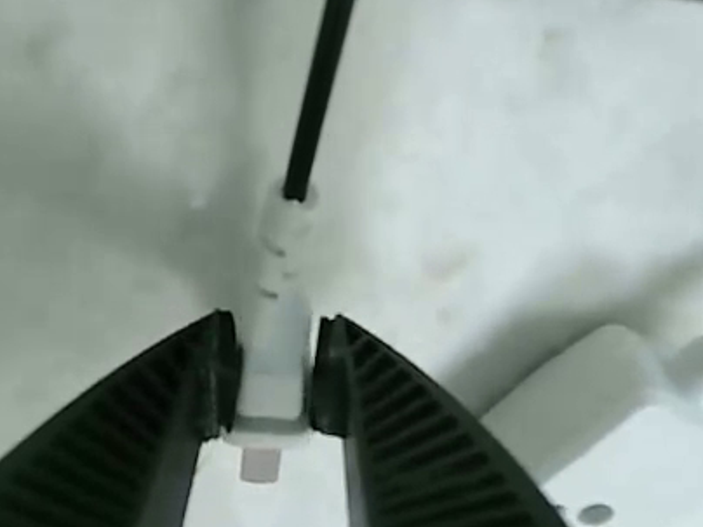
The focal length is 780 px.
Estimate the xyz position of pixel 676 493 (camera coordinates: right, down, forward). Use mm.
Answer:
(52, 37, 132)

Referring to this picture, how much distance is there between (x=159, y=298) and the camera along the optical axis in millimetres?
127

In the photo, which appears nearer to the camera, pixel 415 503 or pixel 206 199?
pixel 415 503

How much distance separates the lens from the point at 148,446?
0.316 ft

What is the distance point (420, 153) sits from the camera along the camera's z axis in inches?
4.49

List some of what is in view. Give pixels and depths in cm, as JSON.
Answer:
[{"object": "white plug", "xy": [275, 286], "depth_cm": 11.8}]

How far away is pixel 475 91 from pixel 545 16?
0.01m

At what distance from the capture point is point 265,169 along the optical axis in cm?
11.4

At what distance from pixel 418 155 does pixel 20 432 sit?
0.09 metres

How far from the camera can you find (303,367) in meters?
0.12

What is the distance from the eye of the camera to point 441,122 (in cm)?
11.1

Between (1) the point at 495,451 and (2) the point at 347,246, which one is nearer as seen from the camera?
(1) the point at 495,451

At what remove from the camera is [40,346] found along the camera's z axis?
0.13 metres

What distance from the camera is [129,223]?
0.12 meters

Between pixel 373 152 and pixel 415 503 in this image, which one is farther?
pixel 373 152

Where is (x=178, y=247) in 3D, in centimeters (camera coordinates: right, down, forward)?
(-2.7, -0.2, 12.1)

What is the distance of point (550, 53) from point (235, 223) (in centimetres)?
5.1
